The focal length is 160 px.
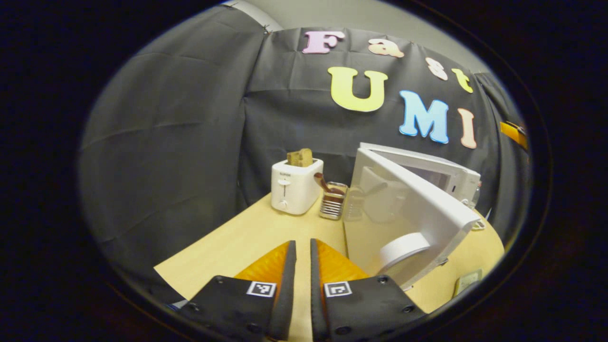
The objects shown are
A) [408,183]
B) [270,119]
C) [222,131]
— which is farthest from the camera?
[270,119]

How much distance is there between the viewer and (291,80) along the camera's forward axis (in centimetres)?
74.5

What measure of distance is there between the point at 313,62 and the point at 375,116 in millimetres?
547

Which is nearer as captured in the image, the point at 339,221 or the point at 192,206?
the point at 339,221

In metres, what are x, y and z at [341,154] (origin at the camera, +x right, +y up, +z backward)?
(0.203, 0.128, -0.828)

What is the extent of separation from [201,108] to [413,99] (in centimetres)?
115.7

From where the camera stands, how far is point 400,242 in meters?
0.100

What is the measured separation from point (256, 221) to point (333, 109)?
0.728 metres

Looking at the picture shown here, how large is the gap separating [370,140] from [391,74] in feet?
1.767

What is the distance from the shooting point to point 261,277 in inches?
2.86

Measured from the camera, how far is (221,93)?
617 millimetres

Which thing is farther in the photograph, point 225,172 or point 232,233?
point 225,172

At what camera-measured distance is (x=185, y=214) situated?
54.4 centimetres

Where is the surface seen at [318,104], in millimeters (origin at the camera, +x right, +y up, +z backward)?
(77, 449, -767)

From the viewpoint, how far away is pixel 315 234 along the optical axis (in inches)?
16.72

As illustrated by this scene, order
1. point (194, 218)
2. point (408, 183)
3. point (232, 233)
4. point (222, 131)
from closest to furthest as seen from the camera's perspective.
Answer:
point (408, 183) < point (232, 233) < point (194, 218) < point (222, 131)

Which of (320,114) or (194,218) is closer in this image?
(194,218)

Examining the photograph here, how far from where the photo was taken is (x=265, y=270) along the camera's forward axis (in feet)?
0.268

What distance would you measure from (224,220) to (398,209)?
3.053ft

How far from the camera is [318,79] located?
0.723 metres

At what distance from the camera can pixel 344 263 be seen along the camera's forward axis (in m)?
0.088

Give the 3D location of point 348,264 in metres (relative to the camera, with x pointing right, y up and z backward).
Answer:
(0.031, -0.072, -0.086)

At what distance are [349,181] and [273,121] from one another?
608 mm
